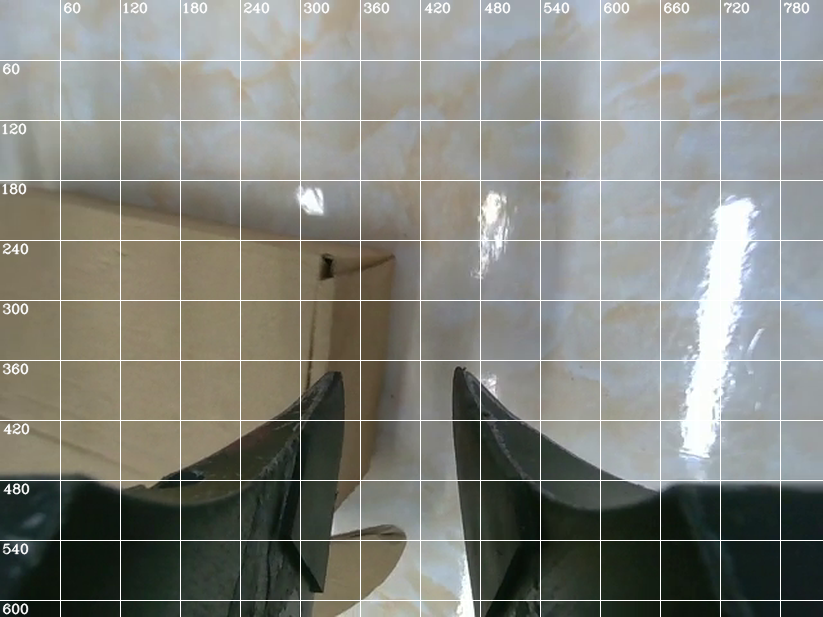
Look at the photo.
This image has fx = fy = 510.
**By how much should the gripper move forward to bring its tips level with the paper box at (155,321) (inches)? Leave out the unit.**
1

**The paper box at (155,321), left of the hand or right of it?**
left

